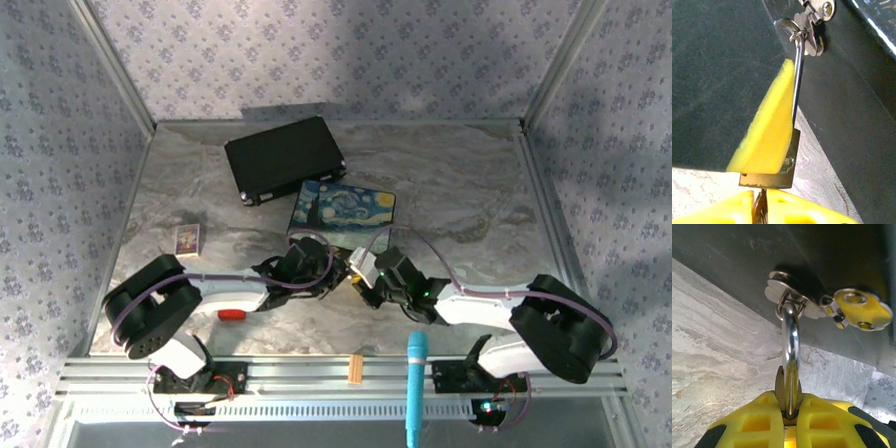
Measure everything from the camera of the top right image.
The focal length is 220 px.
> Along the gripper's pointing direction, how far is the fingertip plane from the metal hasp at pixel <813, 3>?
4 centimeters
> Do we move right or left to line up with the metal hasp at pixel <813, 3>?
right
